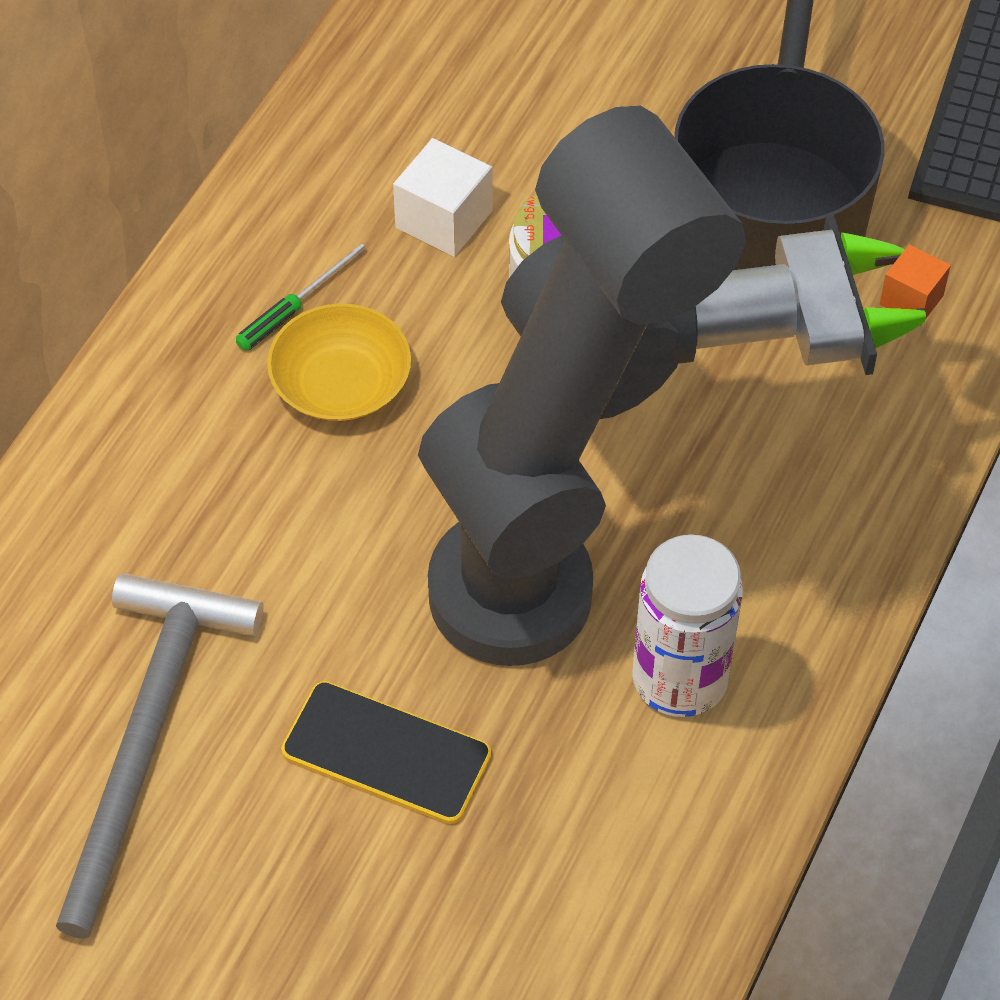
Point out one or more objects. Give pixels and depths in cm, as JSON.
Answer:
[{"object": "cube", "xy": [443, 197], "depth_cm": 200.7}, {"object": "block", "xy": [915, 281], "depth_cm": 179.7}]

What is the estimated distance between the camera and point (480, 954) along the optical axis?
1.71 metres

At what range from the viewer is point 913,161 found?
2105 mm

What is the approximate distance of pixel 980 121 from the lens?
2.11 m

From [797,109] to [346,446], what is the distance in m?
0.49

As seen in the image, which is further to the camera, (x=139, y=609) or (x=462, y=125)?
(x=462, y=125)

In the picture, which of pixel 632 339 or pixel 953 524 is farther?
pixel 953 524

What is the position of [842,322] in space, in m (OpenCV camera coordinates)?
(0.247, -0.128, 1.775)

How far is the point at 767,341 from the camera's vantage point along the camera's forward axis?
200.1cm

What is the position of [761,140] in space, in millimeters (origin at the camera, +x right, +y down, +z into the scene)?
(224, -307, 2109)

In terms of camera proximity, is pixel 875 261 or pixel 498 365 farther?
pixel 498 365

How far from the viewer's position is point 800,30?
2051 millimetres

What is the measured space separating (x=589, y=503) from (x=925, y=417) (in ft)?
1.25

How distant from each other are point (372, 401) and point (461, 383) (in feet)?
0.24

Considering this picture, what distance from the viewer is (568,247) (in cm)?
157.4

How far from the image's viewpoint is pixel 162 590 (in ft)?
6.04

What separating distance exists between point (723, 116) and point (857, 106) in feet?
0.38

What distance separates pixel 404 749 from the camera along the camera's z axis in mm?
1789
